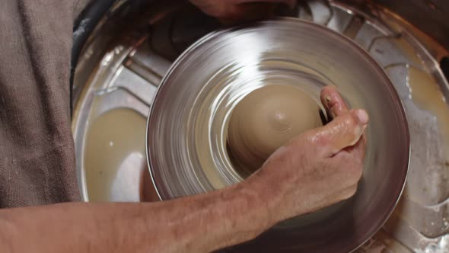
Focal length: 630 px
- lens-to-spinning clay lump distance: 727 mm.
